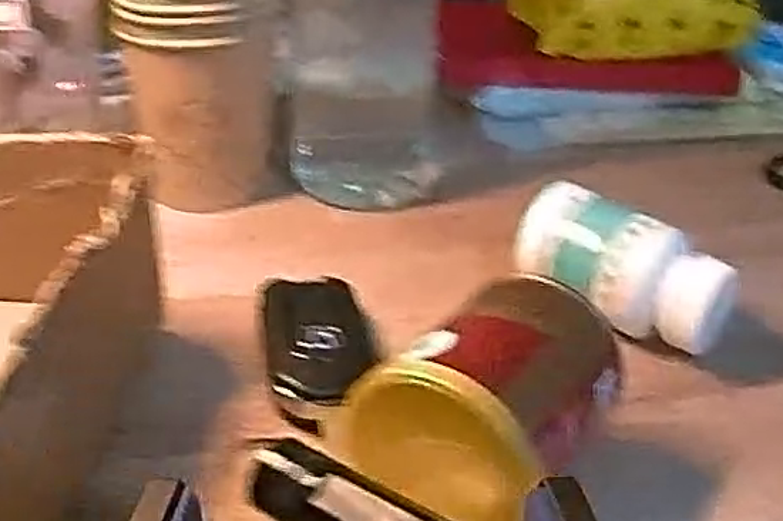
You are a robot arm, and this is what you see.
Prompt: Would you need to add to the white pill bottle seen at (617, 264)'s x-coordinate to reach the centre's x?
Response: no

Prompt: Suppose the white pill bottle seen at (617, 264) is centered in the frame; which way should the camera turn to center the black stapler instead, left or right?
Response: left

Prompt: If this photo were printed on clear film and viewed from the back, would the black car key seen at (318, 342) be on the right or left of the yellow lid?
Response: right

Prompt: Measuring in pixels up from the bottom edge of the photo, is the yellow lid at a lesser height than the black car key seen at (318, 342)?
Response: yes

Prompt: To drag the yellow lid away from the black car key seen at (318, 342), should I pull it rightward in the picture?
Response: yes

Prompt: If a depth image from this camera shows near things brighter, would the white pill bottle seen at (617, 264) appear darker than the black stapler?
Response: yes

